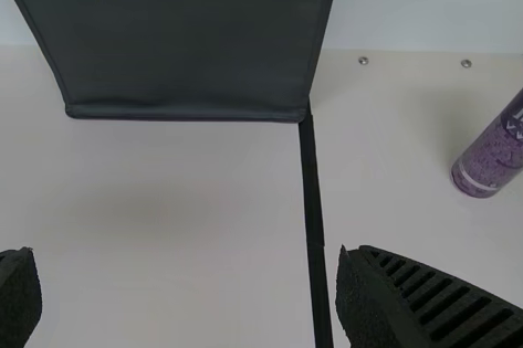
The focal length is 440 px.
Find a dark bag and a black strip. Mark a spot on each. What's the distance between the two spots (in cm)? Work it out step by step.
Dark bag: pixel (144, 43), depth ~ 44.3 cm
Black strip: pixel (309, 154), depth ~ 52.3 cm
Offset across the image ~ 21.0 cm
Depth offset = 52.3 - 44.3 = 8.0 cm
Total distance = sqrt(offset across the image**2 + depth offset**2) = sqrt(21.0**2 + 8.0**2) = 22.5 cm
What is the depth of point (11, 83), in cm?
56.3
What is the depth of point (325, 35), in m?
0.582
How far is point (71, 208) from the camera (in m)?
0.489
